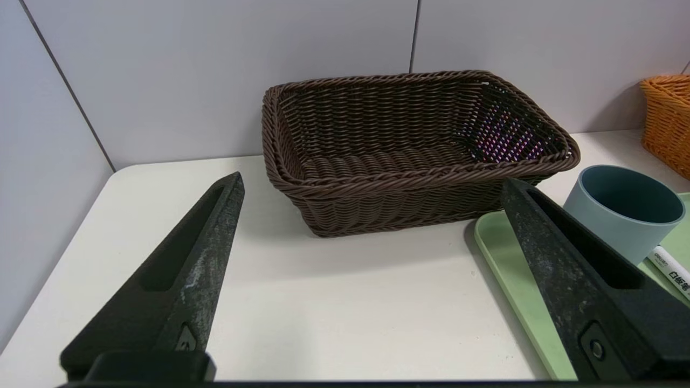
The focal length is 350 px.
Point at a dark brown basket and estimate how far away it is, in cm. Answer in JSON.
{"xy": [394, 149], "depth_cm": 47.6}
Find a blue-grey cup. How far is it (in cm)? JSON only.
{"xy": [626, 206], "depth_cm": 29.7}
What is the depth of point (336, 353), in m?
0.279
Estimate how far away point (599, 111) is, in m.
0.516
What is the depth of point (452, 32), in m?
0.410
